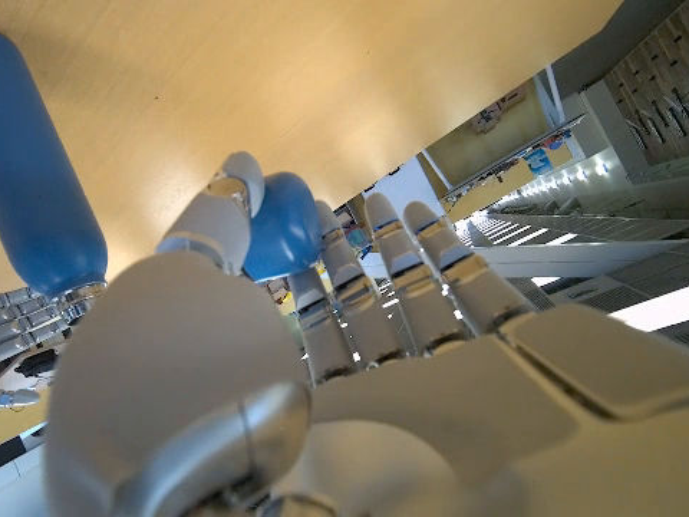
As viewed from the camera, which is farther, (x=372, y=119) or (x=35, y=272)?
(x=372, y=119)

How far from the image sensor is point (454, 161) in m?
4.60

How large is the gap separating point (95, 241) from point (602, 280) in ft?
16.08

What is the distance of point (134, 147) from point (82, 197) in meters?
0.25

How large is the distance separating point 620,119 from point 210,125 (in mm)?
7959

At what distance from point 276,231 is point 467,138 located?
4.94 m

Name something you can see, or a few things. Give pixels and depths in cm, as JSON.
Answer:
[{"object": "bottle", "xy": [13, 151], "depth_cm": 21.8}, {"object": "cap", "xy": [279, 227], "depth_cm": 12.4}]

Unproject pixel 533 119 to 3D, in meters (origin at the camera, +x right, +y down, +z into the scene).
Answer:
(2.324, -1.586, 4.427)

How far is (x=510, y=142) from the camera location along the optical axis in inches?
175.41

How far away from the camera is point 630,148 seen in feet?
20.85

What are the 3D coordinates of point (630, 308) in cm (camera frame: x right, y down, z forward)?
(245.9, 40.8, 310.5)

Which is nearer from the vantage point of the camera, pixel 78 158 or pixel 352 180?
pixel 78 158

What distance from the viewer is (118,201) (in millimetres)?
546

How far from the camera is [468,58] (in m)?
0.82

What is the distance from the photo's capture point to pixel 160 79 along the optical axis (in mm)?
375

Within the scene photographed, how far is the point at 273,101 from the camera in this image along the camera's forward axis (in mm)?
543

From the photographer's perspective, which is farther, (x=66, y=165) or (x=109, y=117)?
(x=109, y=117)

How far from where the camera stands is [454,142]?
15.102 ft
